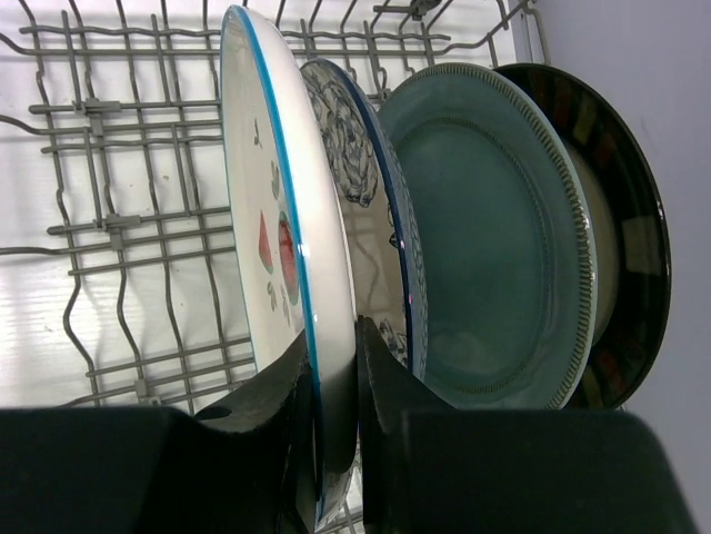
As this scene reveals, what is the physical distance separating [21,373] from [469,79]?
12.85 inches

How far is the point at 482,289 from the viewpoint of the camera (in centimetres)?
24.3

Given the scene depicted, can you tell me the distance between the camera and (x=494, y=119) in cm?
20.9

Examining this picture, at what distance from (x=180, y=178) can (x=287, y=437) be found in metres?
0.30

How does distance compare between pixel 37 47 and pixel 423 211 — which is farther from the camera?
pixel 37 47

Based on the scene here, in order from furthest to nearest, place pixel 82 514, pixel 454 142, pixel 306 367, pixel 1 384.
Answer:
pixel 1 384, pixel 454 142, pixel 306 367, pixel 82 514

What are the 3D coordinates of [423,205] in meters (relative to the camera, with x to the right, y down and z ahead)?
(0.042, -0.041, 0.279)

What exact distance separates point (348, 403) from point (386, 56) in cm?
37.2

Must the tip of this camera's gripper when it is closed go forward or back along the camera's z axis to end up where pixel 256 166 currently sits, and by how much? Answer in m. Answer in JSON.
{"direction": "forward", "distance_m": 0.072}

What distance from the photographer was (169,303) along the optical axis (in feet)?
0.96

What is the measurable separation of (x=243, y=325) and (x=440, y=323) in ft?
0.49

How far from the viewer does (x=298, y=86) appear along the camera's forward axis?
0.11 meters

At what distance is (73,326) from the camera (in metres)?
0.30

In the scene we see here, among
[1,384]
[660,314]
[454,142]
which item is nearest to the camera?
[660,314]

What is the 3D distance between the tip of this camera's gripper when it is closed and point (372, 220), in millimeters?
38

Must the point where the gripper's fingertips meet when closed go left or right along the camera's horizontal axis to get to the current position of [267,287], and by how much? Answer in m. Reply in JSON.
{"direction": "left", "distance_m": 0.045}

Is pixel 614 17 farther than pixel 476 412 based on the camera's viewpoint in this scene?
Yes

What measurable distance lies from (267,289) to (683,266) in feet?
1.18

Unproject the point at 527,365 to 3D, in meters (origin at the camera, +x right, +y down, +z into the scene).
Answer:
(0.084, 0.047, 0.216)

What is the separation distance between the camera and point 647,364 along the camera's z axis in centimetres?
20.0

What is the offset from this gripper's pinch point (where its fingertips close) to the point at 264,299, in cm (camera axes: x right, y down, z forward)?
(-4.8, -0.2, 10.3)

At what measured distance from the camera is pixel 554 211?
186mm

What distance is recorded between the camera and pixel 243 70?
0.18 m

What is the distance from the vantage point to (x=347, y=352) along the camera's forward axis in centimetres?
10.2

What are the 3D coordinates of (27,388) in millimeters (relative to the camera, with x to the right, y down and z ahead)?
(-216, 77, 283)

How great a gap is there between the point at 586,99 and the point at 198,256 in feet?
0.87

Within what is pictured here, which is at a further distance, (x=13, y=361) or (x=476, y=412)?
(x=13, y=361)
